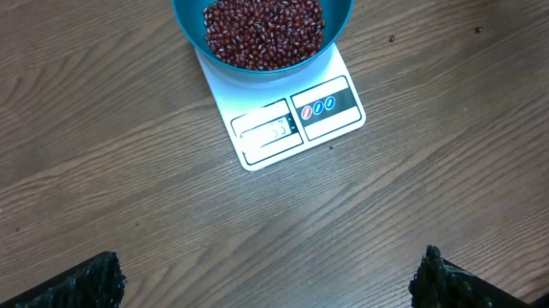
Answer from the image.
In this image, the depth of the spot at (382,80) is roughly 38.0 centimetres.
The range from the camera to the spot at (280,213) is 35.6 centimetres.
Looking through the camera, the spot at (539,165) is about 36.5 centimetres away.
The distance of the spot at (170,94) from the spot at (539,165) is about 44.9 centimetres.
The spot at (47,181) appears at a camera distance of 36.1 centimetres.
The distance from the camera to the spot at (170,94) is 37.7 centimetres.
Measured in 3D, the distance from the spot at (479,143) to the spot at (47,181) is 51.3 centimetres.
